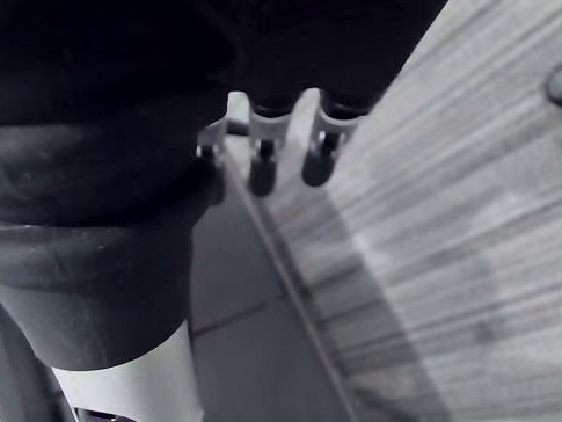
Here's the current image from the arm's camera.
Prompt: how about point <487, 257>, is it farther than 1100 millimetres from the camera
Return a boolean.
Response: false

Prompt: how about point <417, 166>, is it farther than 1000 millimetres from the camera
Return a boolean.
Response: false

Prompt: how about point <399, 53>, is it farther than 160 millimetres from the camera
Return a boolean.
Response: false

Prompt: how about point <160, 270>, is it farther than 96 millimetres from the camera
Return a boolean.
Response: false

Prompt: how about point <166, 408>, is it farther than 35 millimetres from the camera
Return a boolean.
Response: true

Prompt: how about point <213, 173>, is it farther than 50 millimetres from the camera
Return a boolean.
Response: true

